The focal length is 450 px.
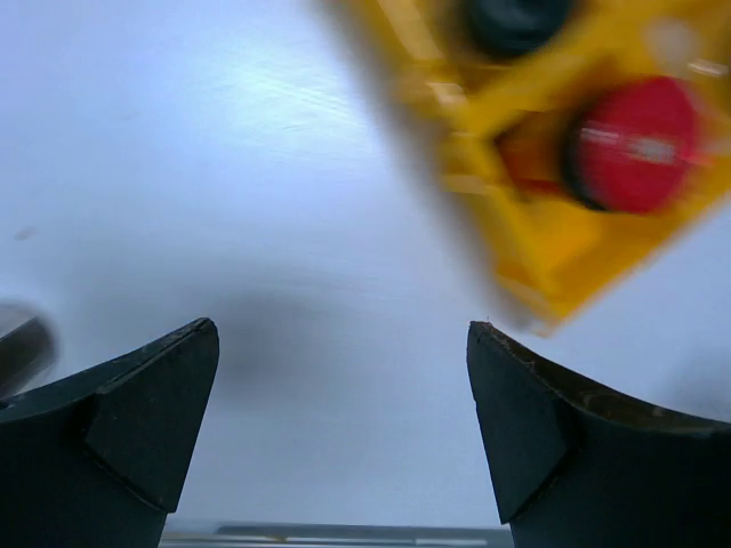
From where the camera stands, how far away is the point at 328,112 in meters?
0.310

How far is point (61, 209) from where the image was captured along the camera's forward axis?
28.7 centimetres

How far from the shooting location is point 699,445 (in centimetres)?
4.7

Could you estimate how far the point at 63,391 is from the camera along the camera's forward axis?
0.085 metres

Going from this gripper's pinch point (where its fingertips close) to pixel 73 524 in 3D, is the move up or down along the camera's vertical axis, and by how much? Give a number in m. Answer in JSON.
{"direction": "down", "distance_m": 0.026}

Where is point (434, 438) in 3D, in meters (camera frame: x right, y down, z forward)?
(0.066, 0.137, 0.381)

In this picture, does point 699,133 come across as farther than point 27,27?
No

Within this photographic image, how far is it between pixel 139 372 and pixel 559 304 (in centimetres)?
28.3

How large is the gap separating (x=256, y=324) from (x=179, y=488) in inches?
8.32

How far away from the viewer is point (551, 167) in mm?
242

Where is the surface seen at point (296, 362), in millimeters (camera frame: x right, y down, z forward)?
(-46, 64, 342)

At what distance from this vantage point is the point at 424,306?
35.4cm

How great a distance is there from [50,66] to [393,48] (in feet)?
0.690

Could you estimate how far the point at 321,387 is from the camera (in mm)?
350

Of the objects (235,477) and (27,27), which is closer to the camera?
(27,27)

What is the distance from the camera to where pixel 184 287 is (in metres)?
0.313

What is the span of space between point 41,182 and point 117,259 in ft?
0.212

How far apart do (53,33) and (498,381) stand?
0.319 meters

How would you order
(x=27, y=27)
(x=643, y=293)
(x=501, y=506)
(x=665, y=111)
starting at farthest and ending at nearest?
(x=643, y=293), (x=27, y=27), (x=665, y=111), (x=501, y=506)

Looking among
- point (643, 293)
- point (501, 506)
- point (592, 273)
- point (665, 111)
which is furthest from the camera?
point (643, 293)

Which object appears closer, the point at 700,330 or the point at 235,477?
the point at 235,477

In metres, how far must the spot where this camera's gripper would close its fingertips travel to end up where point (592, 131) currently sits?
0.158

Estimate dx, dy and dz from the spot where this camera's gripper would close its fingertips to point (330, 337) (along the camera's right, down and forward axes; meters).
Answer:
(-0.015, 0.028, 0.194)

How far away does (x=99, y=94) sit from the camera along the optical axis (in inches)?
10.96

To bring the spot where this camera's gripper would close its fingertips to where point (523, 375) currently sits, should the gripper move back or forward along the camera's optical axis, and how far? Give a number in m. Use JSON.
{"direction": "back", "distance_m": 0.053}

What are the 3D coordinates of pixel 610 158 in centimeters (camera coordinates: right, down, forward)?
(11.9, -5.7, 20.9)

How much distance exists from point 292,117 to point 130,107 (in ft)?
0.338
